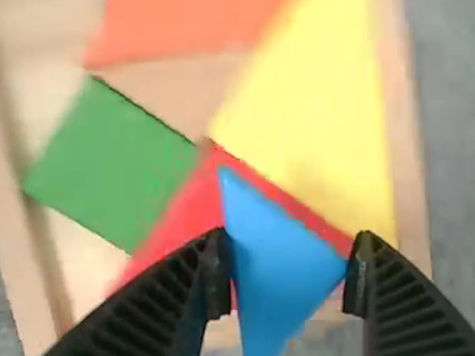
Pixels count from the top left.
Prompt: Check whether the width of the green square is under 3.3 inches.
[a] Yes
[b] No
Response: a

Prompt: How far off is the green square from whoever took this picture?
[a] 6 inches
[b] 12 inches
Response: a

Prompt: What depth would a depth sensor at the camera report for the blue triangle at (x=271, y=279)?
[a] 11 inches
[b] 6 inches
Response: b

